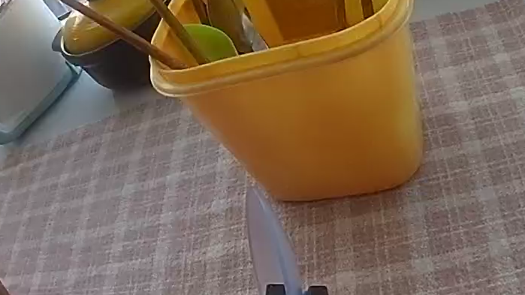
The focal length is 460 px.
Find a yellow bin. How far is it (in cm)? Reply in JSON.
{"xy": [318, 117], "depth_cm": 24.0}
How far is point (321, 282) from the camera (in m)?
0.291
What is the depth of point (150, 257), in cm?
35.2
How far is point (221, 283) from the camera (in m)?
0.315
